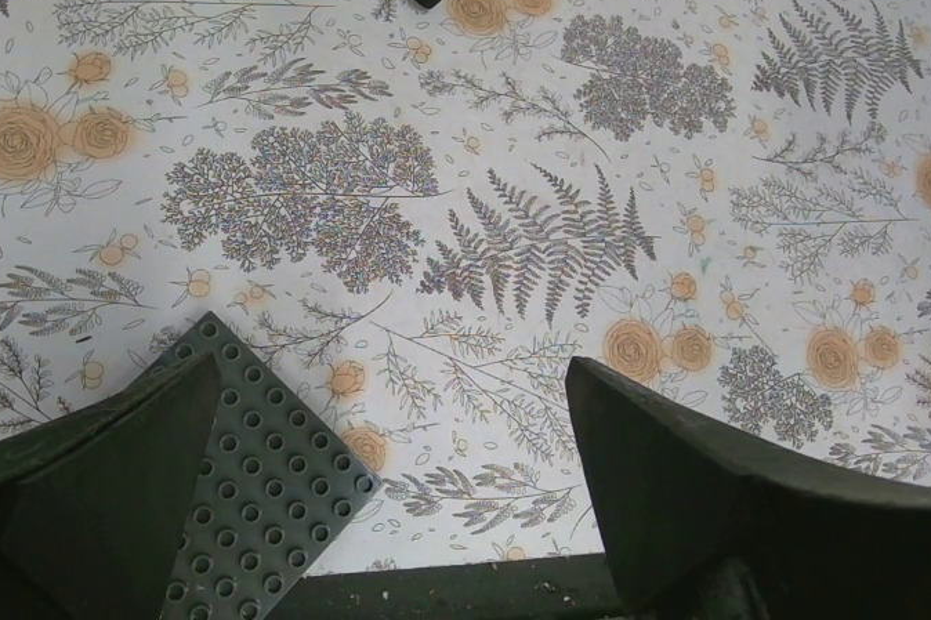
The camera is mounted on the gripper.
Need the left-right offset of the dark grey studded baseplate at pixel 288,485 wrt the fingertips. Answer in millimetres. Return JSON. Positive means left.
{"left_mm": 54}
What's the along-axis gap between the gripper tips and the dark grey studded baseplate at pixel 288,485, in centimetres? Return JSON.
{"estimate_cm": 3.7}
